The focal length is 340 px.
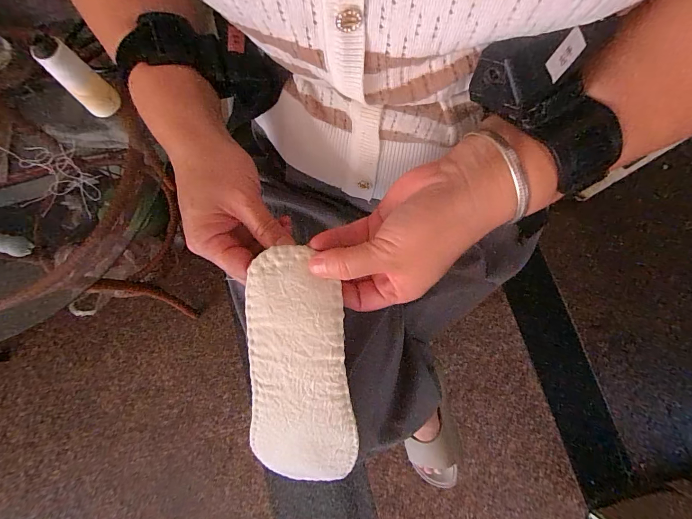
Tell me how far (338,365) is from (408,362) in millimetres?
140

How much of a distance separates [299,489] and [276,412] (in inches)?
29.41

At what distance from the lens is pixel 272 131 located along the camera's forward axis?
29.9cm

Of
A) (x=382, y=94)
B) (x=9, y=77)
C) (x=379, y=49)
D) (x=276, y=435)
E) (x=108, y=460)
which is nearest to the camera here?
(x=379, y=49)

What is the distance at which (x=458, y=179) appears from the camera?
0.196 meters

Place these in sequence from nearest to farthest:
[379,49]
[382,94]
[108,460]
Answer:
[379,49]
[382,94]
[108,460]

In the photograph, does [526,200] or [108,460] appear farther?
[108,460]

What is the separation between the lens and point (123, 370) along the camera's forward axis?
91.1 centimetres

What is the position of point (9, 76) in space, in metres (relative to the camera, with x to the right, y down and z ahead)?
(-0.682, -0.372, 0.693)

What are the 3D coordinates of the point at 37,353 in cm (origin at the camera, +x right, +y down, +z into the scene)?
(-83.2, 25.2, 92.1)

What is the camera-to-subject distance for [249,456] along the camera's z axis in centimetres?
85.8

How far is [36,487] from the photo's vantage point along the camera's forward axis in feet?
2.782

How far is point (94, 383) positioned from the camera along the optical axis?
2.953ft

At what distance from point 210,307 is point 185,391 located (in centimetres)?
22.6

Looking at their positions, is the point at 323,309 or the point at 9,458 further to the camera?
the point at 9,458

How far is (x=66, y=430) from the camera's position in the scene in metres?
0.872

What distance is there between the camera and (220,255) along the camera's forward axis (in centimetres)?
23.9

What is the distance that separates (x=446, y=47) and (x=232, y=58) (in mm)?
184

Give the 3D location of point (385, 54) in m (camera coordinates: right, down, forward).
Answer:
(0.020, -0.103, 0.172)

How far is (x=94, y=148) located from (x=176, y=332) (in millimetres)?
507

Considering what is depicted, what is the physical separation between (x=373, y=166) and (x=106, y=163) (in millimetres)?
830

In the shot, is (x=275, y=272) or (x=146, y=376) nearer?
(x=275, y=272)

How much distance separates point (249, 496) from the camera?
0.833 m
